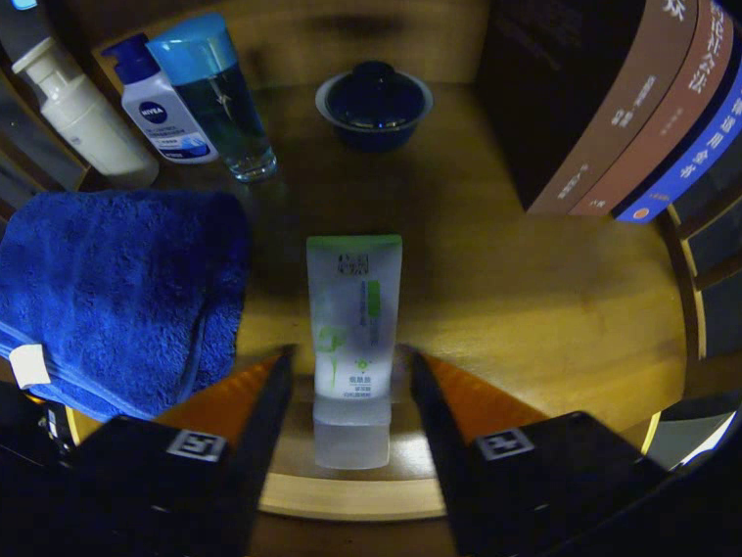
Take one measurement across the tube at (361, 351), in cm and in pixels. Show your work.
True size ≈ 4.1 cm
Opposite edges: (313, 351), (394, 351)
Apparent size = 394 - 313 = 81 px
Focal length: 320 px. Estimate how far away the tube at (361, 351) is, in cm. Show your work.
Depth = focal length · true size / apparent size = 320 · 4.1 / 81 = 16.2 cm
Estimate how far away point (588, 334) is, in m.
0.153
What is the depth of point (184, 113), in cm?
17.3
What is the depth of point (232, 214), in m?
0.172
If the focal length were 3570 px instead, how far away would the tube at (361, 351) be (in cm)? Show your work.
Depth = focal length · true size / apparent size = 3570 · 4.1 / 81 = 180.7 cm
